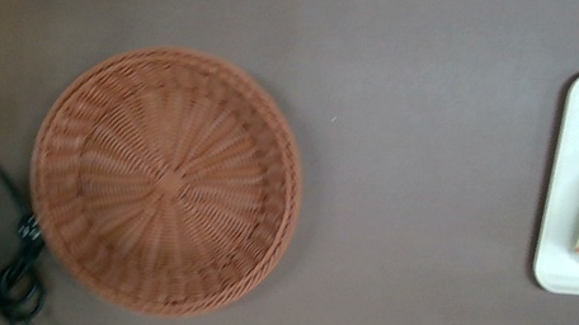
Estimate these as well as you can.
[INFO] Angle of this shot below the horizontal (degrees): 84
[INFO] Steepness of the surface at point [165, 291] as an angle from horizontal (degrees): 50
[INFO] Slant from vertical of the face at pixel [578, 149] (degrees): 89
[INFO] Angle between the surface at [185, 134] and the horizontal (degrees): 1
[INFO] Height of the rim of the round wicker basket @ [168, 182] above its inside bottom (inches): 1.7
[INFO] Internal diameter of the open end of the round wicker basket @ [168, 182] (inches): 10.8
